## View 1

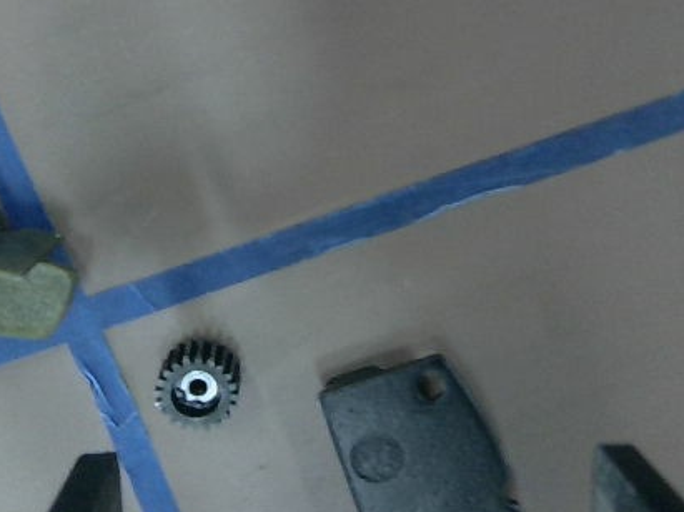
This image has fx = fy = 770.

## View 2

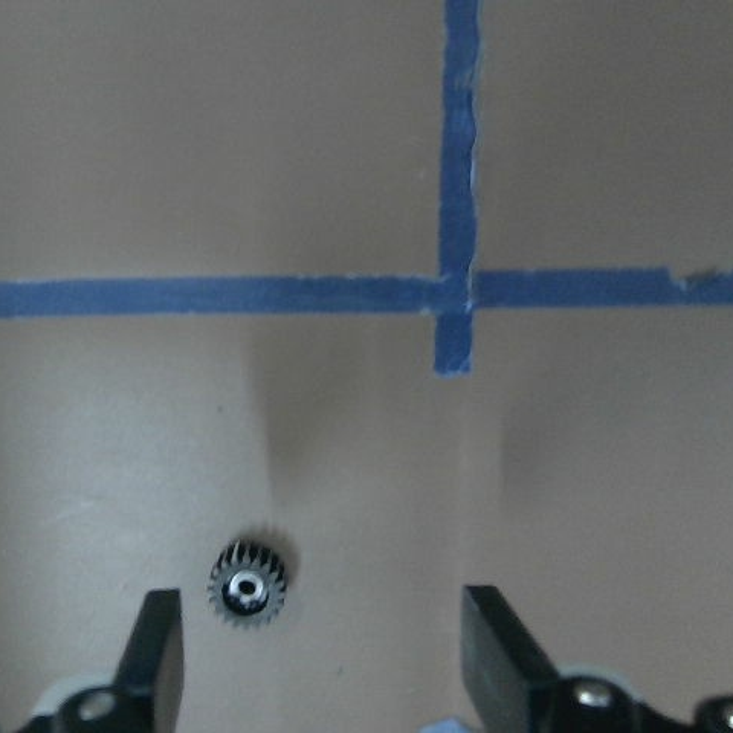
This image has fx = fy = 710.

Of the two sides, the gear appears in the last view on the left.
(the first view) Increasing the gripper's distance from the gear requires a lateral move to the right.
